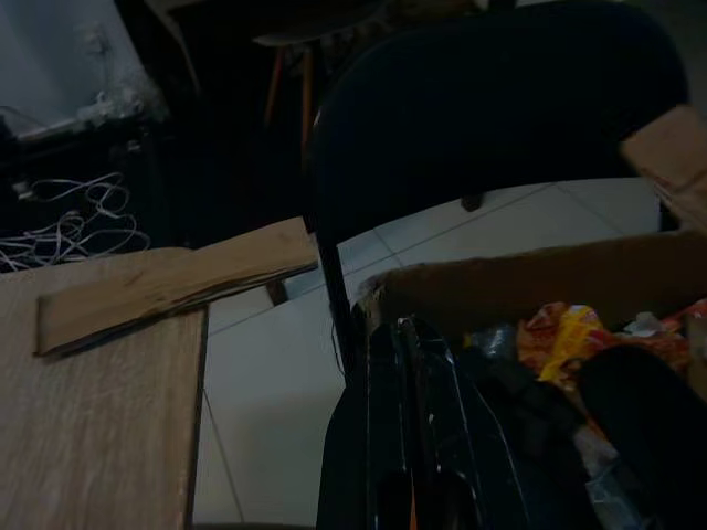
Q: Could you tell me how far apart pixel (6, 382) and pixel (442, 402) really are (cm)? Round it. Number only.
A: 23
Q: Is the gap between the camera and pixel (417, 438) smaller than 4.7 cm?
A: no
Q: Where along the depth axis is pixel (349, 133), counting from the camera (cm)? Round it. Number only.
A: 46
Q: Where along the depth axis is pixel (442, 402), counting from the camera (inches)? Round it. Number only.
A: 3
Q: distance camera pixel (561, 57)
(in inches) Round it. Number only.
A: 18
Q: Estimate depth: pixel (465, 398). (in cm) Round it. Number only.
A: 8
